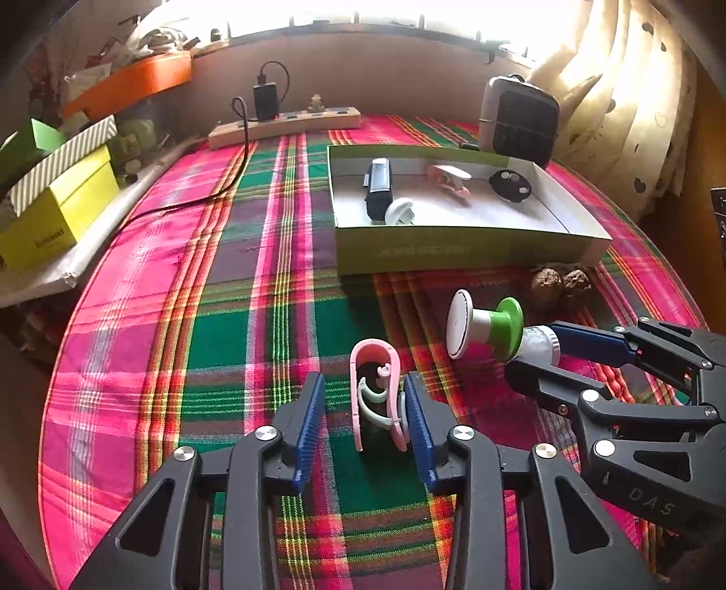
<question>Work out how far pixel (127, 367) is from the camera's viewpoint. In m, please. Digits only.</question>
<answer>0.124</answer>
<question>Tell me the distance from the viewpoint to the pink clip at (394, 392). In m, please. Digits only.</question>
<answer>0.118</answer>
<question>Measured from the camera, is the spool at (486, 325) farther than pixel (281, 83)? Yes or no?</question>
<answer>No.</answer>
<question>Ranking pixel (248, 525) and pixel (519, 288) by distance from the camera, which comes out farther?</question>
<answer>pixel (519, 288)</answer>
<question>Can you tell how far pixel (464, 256) is from the camera? In m, please. Digits only.</question>
<answer>0.168</answer>
<question>How far does pixel (142, 361) lie from the point of view of this shot? In m, please. Digits only.</question>
<answer>0.128</answer>
